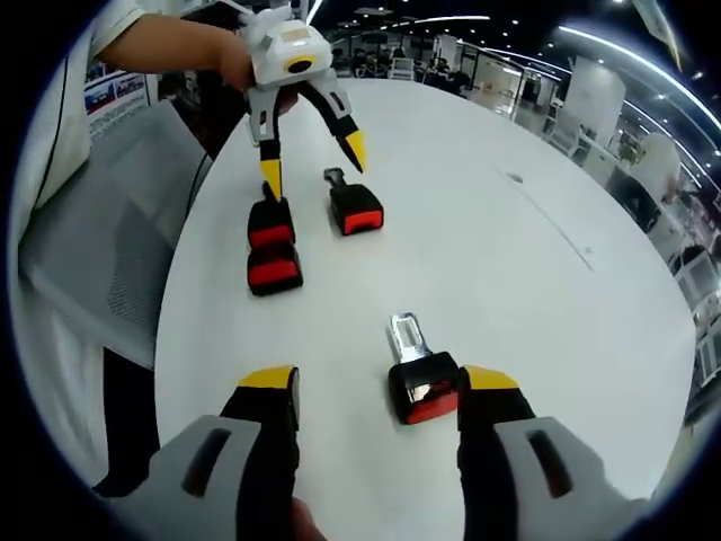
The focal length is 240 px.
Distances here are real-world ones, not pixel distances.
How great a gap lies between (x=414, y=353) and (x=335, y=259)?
12.7 cm

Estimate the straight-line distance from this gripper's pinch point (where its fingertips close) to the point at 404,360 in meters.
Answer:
0.056

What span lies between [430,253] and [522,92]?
5.349 m

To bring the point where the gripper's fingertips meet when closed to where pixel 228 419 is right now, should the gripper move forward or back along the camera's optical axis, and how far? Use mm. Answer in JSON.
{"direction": "back", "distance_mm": 67}

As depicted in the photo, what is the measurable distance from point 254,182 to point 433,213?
0.290 m

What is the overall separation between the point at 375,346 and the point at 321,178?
10.98 inches

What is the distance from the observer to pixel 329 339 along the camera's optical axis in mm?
194

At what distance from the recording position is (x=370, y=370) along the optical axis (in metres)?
0.179

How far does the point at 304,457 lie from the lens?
12.9 centimetres

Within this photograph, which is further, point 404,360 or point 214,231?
point 214,231

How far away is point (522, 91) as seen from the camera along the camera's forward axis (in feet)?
9.759

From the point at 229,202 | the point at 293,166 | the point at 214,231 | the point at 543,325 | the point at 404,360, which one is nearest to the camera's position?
the point at 404,360

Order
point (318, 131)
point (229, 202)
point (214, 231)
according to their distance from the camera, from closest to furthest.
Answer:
point (214, 231), point (229, 202), point (318, 131)

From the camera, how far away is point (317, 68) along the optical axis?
17.3 cm

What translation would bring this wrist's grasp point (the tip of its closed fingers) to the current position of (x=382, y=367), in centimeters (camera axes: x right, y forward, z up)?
(0.8, 5.5, -1.6)

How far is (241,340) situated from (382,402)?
5.10 inches

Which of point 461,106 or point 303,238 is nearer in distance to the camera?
point 303,238

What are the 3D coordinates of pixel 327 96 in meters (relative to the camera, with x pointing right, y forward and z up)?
(-0.043, 0.204, 0.185)

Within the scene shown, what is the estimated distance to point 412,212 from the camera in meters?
0.317

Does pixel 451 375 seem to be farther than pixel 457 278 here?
No

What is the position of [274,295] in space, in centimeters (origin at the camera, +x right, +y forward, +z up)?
(-8.9, 21.7, -2.4)

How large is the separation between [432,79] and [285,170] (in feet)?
15.061

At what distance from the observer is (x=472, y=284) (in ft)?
0.796

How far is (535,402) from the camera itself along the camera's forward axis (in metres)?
0.156

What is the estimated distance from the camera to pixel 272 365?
17.3cm

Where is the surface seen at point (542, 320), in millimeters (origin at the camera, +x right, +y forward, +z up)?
(199, 215, -57)

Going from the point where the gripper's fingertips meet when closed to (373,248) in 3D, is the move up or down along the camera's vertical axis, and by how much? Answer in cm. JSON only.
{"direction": "up", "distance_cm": 8.6}
